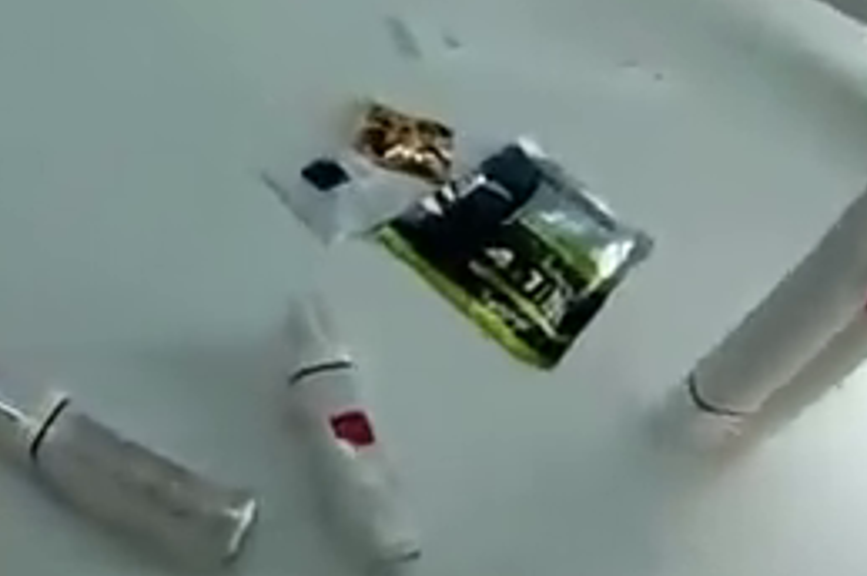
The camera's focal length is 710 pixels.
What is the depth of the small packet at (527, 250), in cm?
41.7
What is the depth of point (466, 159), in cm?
43.6
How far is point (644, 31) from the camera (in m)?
0.68
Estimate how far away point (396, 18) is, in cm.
53.1
